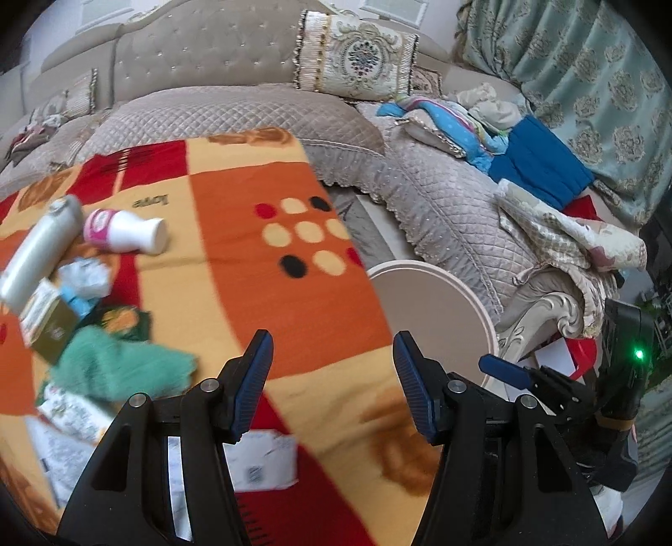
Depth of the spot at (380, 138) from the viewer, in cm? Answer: 105.0 centimetres
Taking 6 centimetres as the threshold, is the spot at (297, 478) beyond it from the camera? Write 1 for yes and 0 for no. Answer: 1
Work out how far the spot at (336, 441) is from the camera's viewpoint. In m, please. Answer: 0.176 metres
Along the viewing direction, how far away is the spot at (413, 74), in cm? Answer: 123.8 centimetres
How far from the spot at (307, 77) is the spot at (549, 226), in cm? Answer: 126.9 centimetres
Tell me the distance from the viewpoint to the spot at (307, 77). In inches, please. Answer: 41.6 inches
